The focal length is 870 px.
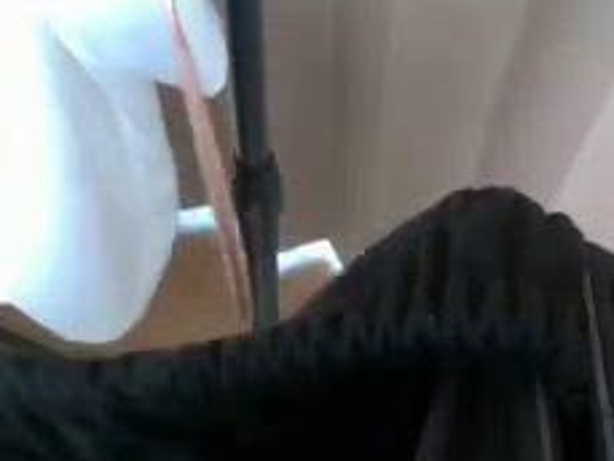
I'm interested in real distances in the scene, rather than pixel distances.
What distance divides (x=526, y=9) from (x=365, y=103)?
0.895 ft

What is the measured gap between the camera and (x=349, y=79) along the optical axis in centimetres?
108.8

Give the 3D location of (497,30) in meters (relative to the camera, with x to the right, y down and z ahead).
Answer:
(0.208, -0.215, 0.935)

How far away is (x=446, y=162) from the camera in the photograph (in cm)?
114.8

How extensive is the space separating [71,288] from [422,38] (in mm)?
460

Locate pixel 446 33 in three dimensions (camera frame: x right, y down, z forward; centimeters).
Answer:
(15.6, -21.5, 96.1)

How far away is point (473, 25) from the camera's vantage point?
3.078ft

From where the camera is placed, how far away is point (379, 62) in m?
1.032

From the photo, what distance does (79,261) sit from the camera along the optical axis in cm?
95.5

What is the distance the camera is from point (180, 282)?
1479mm

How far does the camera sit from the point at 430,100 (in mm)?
1055

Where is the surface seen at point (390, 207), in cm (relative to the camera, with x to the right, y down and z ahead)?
(12.6, -3.2, 126.9)

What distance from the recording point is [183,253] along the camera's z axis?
59.28 inches

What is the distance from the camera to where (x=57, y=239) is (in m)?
0.919

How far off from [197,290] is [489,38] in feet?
2.342
